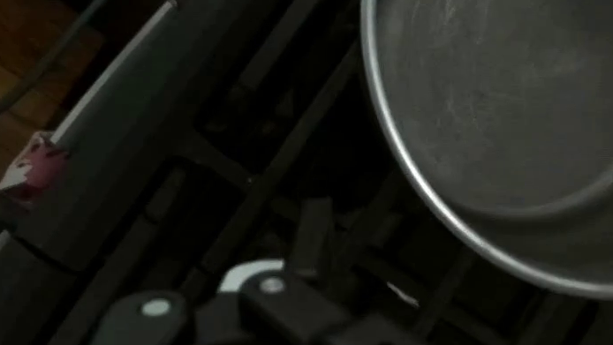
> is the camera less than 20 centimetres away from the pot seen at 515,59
No.
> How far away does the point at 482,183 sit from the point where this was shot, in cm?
31.1 centimetres.
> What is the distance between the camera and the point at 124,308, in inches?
4.4 inches.
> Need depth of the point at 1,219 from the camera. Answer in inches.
15.0 inches.
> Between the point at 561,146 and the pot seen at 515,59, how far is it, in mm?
50 millimetres.
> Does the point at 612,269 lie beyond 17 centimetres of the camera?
Yes.
